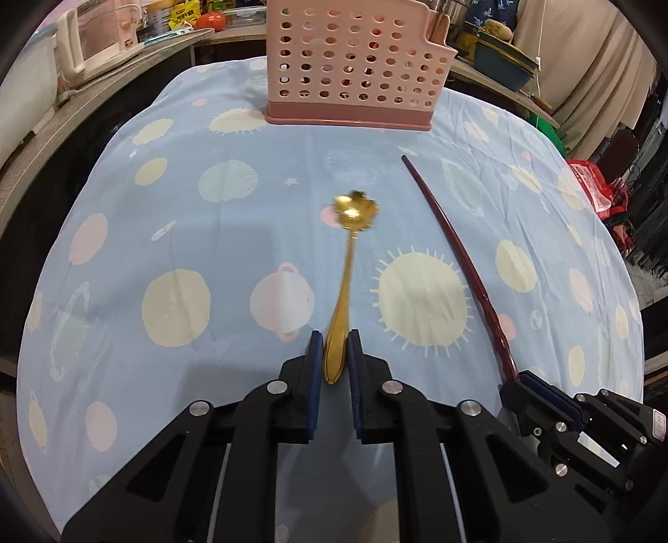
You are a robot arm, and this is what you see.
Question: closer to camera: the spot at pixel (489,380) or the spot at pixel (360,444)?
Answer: Looks like the spot at pixel (360,444).

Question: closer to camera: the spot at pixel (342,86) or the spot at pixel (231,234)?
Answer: Looks like the spot at pixel (231,234).

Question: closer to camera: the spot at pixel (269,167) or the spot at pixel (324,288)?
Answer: Looks like the spot at pixel (324,288).

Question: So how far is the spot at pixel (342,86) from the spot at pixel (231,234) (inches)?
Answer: Approximately 6.8 inches.

